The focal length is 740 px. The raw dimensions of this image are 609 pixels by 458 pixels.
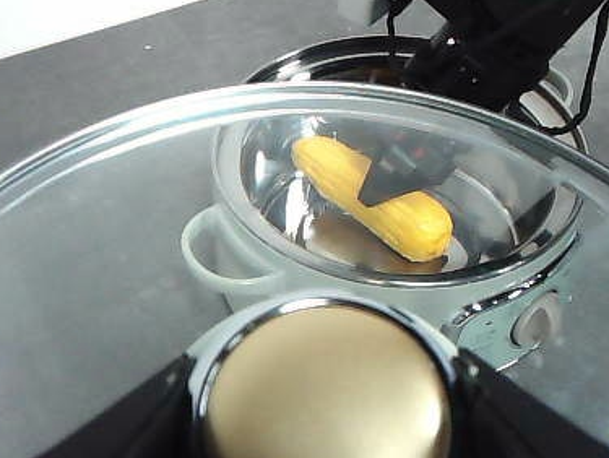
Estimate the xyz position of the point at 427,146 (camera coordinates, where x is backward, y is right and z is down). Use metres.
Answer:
(-0.227, 0.038, -0.025)

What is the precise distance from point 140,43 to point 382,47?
0.349 metres

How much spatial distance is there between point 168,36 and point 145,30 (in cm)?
3.0

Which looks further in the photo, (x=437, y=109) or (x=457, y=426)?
(x=437, y=109)

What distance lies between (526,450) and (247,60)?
70.8 cm

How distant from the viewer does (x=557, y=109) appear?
487mm

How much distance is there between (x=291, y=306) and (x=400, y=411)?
2.5 centimetres

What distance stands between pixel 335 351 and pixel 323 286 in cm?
11.5

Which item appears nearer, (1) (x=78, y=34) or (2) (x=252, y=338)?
(2) (x=252, y=338)

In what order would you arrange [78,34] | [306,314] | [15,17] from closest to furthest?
[306,314] → [15,17] → [78,34]

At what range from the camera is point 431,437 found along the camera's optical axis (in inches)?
4.21

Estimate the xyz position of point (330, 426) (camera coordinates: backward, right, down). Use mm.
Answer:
(-108, 4, 29)

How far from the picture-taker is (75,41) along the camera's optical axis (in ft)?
2.615

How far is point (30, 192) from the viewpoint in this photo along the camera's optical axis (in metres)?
0.197

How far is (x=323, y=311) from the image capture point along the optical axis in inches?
4.70

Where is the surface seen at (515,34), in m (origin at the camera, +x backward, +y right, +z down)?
(-0.397, 0.114, -0.105)

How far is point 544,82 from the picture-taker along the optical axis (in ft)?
1.622

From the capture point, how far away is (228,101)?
21.7 centimetres

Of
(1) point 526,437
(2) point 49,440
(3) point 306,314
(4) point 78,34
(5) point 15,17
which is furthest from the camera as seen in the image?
(4) point 78,34

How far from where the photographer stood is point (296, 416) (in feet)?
0.356

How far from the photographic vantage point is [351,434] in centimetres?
10.7

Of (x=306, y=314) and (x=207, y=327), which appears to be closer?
(x=306, y=314)

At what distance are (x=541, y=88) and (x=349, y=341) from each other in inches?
16.67
